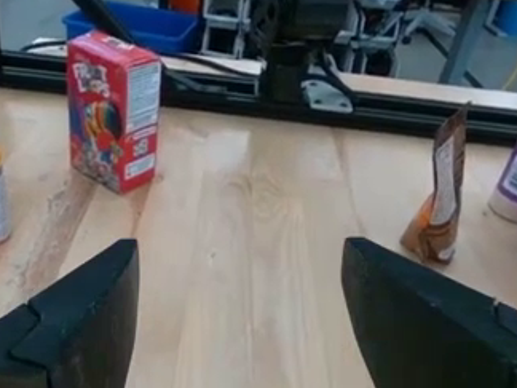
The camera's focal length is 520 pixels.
Operator: Seen from the wrist camera, if the gripper carried a box over to the brown pouch, which way would the gripper move, left or right?
Robot: right
Operator: Which side should I shove the brown pouch from, left or right, so it slides out of the frame across the closer side edge?
Robot: left
